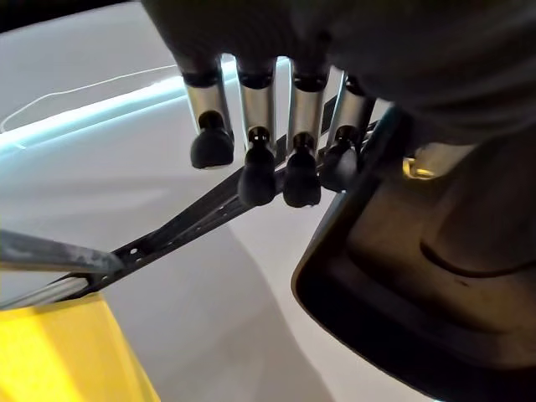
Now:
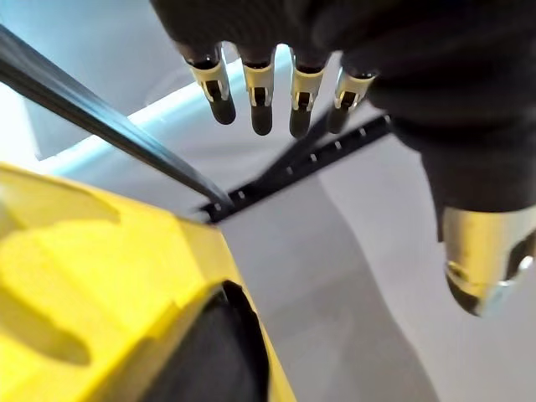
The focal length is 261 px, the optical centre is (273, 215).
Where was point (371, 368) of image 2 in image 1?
out of view
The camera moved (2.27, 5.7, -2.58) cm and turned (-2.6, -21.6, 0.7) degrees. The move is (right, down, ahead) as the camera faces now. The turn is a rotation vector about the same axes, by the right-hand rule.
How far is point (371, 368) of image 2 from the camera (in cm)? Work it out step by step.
Same point in image 1: out of view, so can't triangulate
Depth: about 57.8 cm
